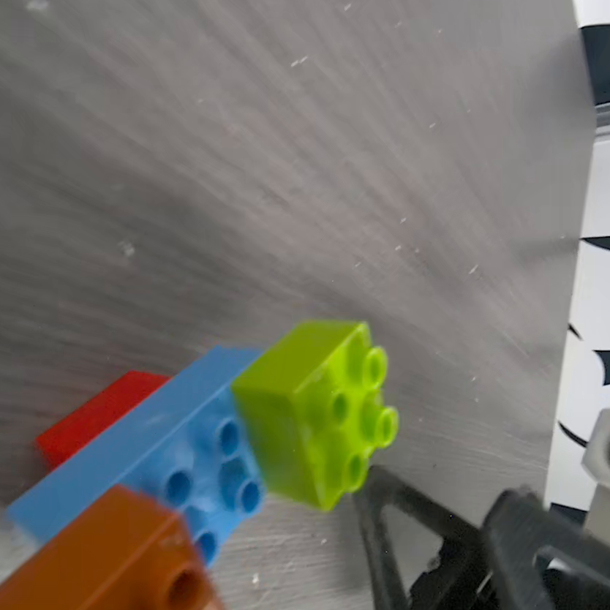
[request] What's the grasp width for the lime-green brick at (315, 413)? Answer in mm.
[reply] 34
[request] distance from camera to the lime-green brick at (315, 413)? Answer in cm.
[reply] 10.5
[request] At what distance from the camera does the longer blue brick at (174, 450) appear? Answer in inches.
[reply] 4.0
